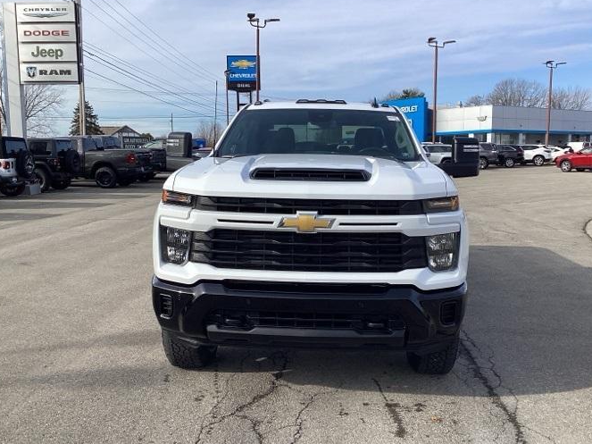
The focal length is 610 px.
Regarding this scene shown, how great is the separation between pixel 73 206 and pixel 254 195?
14752 millimetres

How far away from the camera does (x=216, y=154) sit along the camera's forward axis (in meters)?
5.22

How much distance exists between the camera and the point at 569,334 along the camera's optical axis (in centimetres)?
548

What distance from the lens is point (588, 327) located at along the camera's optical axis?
572cm

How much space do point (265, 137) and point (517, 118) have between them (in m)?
63.8

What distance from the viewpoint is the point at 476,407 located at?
154 inches

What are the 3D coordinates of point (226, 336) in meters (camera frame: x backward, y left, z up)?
(-3.80, 0.44, -0.72)

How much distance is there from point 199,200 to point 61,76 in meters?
31.1

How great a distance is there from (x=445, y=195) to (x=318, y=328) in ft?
3.88

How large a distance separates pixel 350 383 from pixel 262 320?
37.6 inches

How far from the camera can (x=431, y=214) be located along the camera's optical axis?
3813mm

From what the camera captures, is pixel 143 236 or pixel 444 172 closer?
pixel 444 172

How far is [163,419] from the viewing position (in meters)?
3.75

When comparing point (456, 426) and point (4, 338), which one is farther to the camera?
point (4, 338)

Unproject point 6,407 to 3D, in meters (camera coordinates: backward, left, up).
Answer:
(-3.93, 1.86, -1.20)

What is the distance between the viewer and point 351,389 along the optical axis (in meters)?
4.21

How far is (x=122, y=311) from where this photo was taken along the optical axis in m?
6.27

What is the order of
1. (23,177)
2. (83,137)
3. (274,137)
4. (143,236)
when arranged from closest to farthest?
(274,137) → (143,236) → (23,177) → (83,137)

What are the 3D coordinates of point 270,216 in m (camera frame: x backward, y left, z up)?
(-3.75, 0.16, 0.03)

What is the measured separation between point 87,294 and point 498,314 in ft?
14.9

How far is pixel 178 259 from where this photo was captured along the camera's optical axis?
13.1ft

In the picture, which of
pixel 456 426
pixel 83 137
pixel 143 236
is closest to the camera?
pixel 456 426

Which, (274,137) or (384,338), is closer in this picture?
(384,338)
